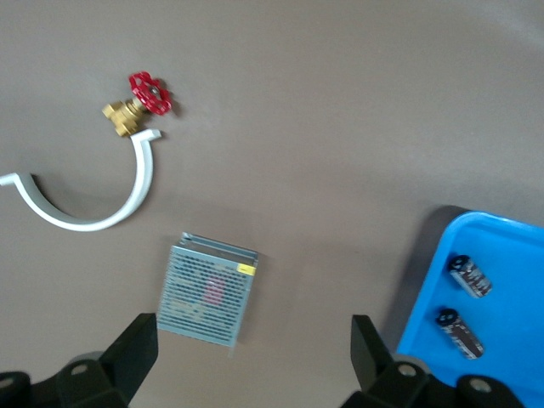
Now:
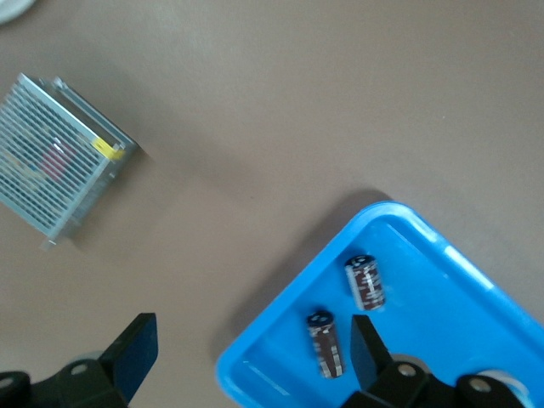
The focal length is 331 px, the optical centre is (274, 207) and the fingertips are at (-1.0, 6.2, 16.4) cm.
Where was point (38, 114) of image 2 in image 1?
[190, 266]
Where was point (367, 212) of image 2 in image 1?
[451, 227]
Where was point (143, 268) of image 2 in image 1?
[297, 337]
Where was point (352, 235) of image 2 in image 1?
[447, 248]
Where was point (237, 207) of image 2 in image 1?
[348, 263]
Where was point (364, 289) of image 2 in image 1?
[473, 283]
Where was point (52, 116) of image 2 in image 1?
[199, 263]
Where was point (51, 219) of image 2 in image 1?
[227, 333]
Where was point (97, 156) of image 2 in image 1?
[244, 277]
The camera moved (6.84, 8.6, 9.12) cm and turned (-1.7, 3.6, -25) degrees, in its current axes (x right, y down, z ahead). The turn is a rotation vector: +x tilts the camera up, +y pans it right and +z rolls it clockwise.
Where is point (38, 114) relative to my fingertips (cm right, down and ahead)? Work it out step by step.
Same point in image 1: (190, 266)
Lens distortion: small
With the camera's turn undone = (190, 266) rotated by (1.7, -3.6, 25) degrees = (153, 211)
Shift in x = 153 - 38 = 115 px
Pixels from centre = 153 - 274 = -121 px
Depth = (focal length * move right - pixels from centre * move ahead) / shift = (331 * 6.84 - (-121) * 9.12) / 115 = (2264.04 - (-1103.52)) / 115 = 3367.56 / 115 = 29.3 cm
Right of the camera: about -21.2 cm
Down from the camera: about -8.3 cm
From the fingertips = (right, down, depth) - fingertips = (-21.2, -8.3, 29.3) - (-1.0, 6.2, 16.4) = (-20.2, -14.5, 12.9) cm
Between the fingers? no
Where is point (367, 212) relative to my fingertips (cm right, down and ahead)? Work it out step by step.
Same point in image 1: (451, 227)
Lens distortion: small
With the camera's turn undone = (451, 227) rotated by (1.7, -3.6, 25) degrees = (403, 283)
Shift in y = 283 - 212 = 71 px
Pixels from centre = 283 - 207 = 76 px
Depth = (focal length * move down - pixels from centre * move ahead) / shift = (331 * 8.6 - 76 * 9.12) / 71 = (2846.6 - 693.12) / 71 = 2153.48 / 71 = 30.3 cm
Right of the camera = (x - centre x) * depth / focal length = (367 - 274) * 30.3 / 331 = 8.5 cm
Down from the camera = (y - centre y) * depth / focal length = (212 - 207) * 30.3 / 331 = 0.5 cm
From the fingertips = (right, down, depth) - fingertips = (8.5, 0.5, 30.3) - (-1.0, 6.2, 16.4) = (9.5, -5.7, 13.9) cm
Between the fingers? no
